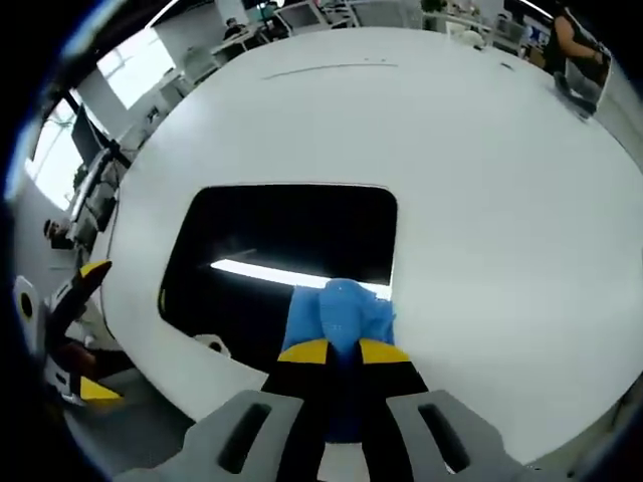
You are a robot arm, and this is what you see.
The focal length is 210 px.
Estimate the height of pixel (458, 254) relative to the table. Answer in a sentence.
Its height is 0.000 m.
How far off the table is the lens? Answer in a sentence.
The camera is at 0.144 m.
